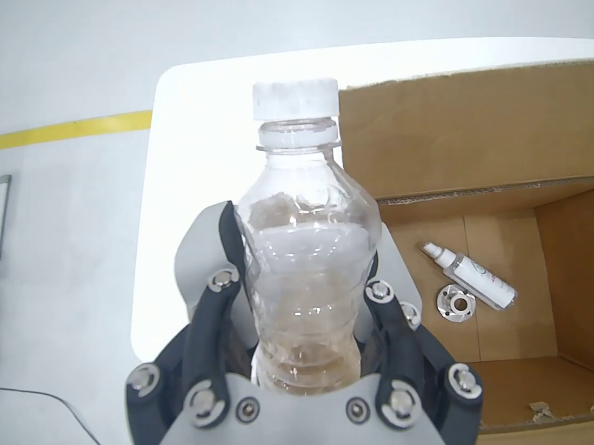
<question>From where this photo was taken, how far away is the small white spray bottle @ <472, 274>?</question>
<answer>35.7 cm</answer>
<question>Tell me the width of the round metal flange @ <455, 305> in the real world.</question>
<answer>5.7 cm</answer>
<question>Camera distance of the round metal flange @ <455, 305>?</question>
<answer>37.9 cm</answer>
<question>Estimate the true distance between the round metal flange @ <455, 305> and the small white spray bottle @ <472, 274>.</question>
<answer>5.6 cm</answer>
